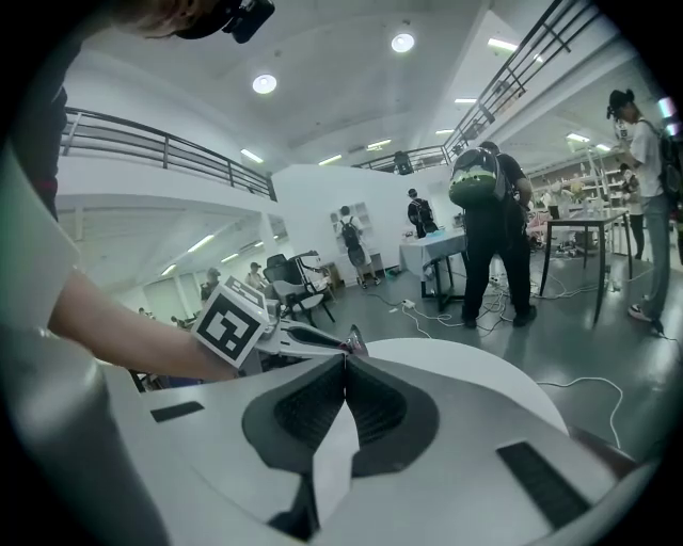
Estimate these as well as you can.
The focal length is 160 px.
Q: Depth to the spot at pixel (x=486, y=335), please. Roughly is fine.
A: 1.1 metres.
Q: Looking at this photo, is the spot at pixel (x=392, y=229) farther from the camera than the spot at pixel (x=232, y=180)?
A: Yes.
Q: is the spot at pixel (x=483, y=307) behind the spot at pixel (x=260, y=228) depth-wise
A: No.
Q: Tell me the distance between the camera and the spot at pixel (x=295, y=196). Roughly is fine.
A: 4.5 metres.
Q: what's the real distance the spot at pixel (x=392, y=229) to the spot at pixel (x=295, y=196)
Roughly is fine.
A: 3.1 metres.
Q: What's the camera depth reading for the spot at pixel (x=409, y=233)? Roughly is fine.
A: 2.0 metres.
